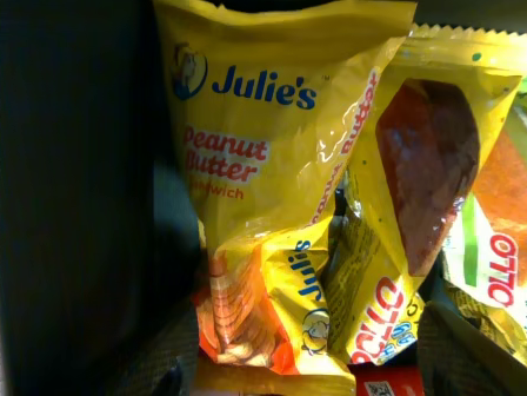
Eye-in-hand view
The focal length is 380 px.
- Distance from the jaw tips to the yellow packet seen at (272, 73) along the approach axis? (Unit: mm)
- Approximately 12 millimetres.
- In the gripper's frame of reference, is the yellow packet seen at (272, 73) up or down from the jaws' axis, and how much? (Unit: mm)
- 58 millimetres up.
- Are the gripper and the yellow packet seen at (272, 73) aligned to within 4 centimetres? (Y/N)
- N.
